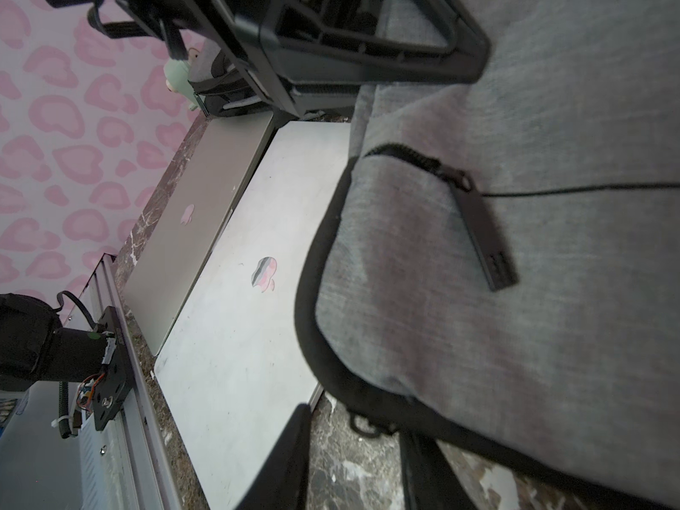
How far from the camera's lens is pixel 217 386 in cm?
25.1

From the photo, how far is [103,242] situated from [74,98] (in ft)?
0.869

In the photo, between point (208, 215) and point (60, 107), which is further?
point (60, 107)

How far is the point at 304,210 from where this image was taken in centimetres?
26.6

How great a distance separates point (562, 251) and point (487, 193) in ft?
0.090

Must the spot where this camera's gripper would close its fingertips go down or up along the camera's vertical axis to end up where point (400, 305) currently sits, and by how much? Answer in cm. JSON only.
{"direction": "up", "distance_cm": 3.8}

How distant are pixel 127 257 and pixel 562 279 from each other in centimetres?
67.7

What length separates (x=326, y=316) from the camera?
80 millimetres

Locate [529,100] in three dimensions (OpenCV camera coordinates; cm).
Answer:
(6.7, -5.0, 9.7)

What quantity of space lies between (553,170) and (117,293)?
641 millimetres

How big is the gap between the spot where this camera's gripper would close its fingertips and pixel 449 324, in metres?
0.044

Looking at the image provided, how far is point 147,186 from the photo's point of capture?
66.9 cm

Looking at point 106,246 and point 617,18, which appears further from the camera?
point 106,246

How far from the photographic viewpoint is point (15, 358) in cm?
33.4

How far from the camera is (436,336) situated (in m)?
0.080

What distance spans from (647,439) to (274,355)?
20.5 cm

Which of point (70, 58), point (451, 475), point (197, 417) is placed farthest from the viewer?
point (70, 58)

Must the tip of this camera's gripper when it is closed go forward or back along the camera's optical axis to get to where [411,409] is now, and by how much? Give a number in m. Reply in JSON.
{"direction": "back", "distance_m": 0.021}

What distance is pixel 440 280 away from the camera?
0.276ft

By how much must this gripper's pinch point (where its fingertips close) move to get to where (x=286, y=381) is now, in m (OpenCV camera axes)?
(-0.043, 0.035, 0.115)

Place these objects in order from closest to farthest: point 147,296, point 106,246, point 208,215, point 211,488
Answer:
point 211,488, point 208,215, point 147,296, point 106,246

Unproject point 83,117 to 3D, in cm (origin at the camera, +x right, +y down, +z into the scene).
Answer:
(-49.2, -24.8, 57.4)

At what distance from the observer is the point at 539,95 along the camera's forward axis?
96 millimetres

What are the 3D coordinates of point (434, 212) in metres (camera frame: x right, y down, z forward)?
(0.030, -0.012, 0.088)

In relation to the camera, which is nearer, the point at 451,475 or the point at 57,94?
the point at 451,475

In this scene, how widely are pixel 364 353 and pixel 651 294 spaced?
7.3cm

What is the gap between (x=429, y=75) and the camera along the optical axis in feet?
0.354
